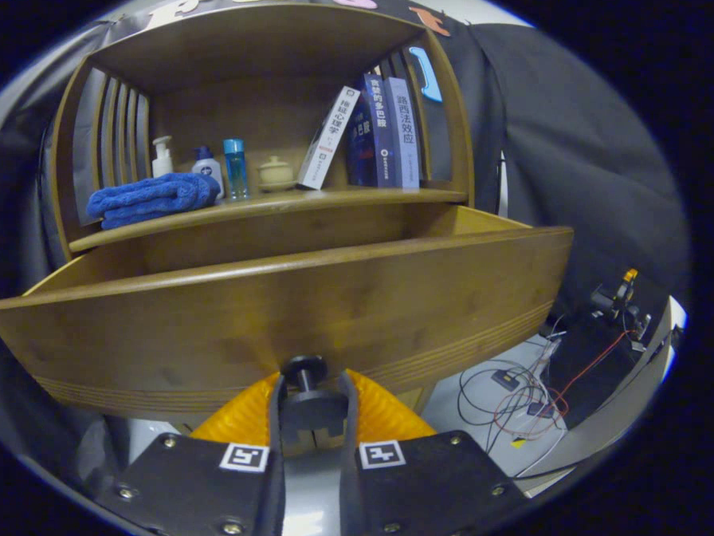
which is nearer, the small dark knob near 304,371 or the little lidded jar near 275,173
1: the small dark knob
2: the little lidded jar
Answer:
1
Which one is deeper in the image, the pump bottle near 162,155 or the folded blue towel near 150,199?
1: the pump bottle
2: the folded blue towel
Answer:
1
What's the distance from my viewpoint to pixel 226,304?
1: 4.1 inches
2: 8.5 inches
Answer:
1
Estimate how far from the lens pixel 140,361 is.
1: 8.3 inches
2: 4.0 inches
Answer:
2
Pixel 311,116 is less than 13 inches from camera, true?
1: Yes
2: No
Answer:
2
